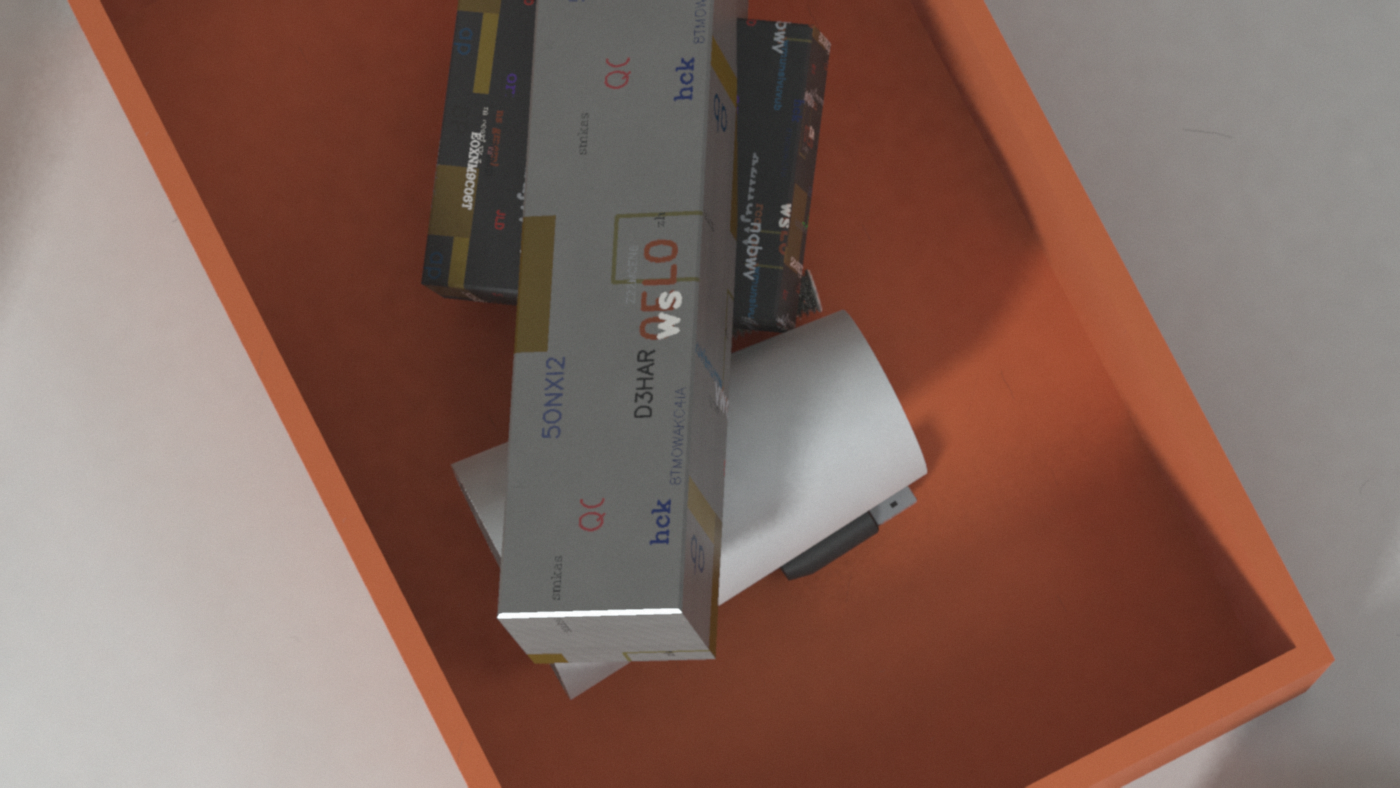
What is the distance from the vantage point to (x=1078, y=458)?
1555 mm

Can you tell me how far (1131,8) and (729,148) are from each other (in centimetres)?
13.0

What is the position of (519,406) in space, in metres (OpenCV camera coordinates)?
(-0.043, 0.003, 1.469)

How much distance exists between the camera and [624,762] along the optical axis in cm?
154.3

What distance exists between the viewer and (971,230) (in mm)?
1564

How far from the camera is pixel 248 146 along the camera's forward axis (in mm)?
1568

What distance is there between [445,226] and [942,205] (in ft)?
0.43

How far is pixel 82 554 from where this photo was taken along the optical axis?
61.22 inches

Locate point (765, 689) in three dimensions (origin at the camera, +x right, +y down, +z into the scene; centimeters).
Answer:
(1.7, 7.5, 154.6)

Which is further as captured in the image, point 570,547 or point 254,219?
point 254,219

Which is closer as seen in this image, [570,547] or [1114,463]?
[570,547]

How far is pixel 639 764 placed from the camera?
5.063 feet

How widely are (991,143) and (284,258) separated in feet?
0.60

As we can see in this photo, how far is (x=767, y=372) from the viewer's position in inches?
59.22

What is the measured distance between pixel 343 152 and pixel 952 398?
169mm

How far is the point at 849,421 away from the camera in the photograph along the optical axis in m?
1.50

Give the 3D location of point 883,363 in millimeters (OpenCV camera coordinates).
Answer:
(47, -8, 1558)

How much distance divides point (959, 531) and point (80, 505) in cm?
22.4

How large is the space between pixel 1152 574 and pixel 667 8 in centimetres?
19.4

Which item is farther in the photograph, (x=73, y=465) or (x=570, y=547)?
(x=73, y=465)

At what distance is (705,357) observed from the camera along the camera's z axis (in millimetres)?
1474
